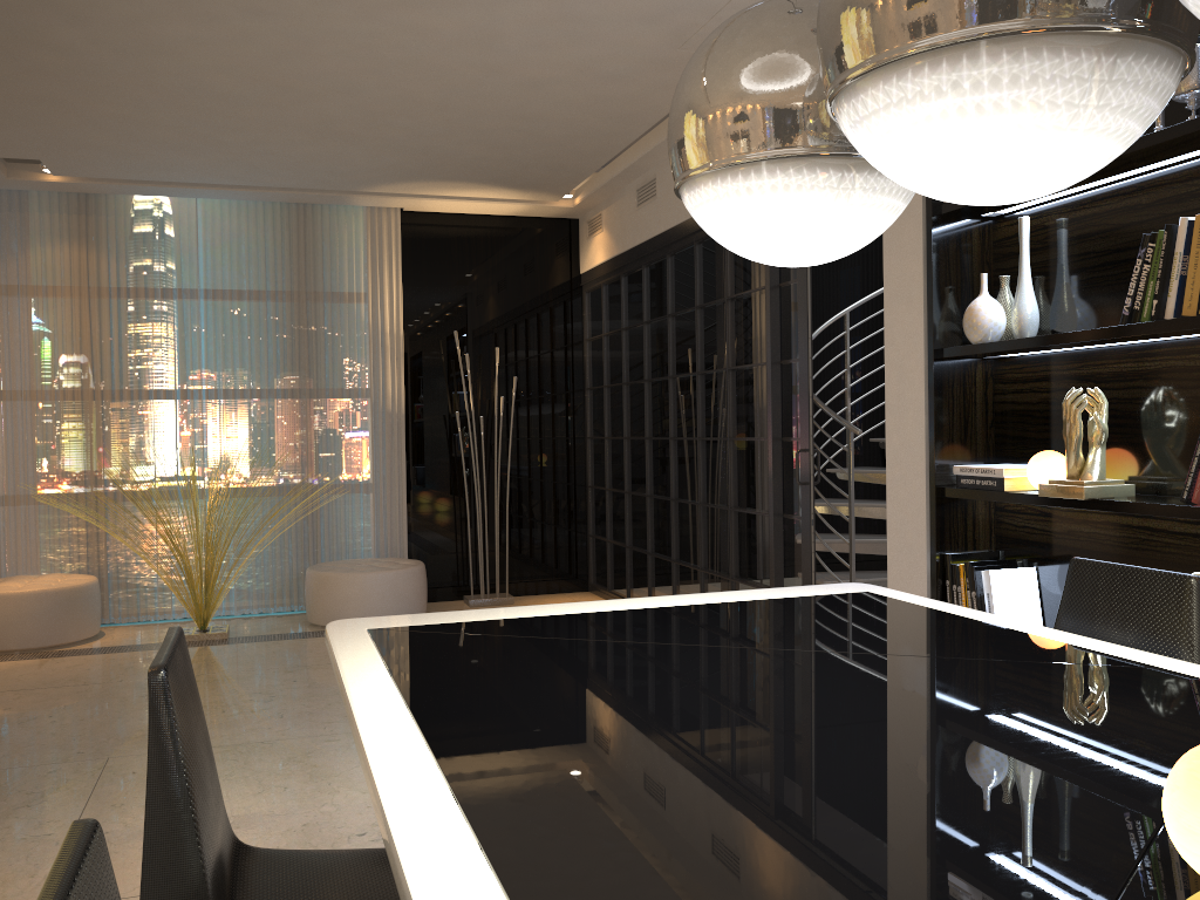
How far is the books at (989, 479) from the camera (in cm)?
332.5
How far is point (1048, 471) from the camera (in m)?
3.054
